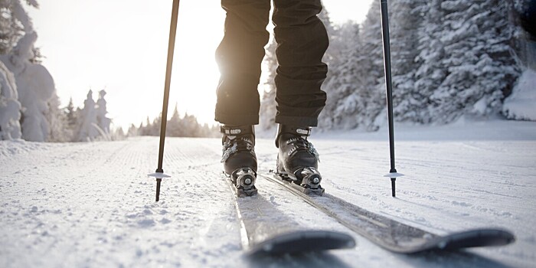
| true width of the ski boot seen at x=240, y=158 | 10.8 centimetres |
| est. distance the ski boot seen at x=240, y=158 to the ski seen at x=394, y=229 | 56.6 centimetres |
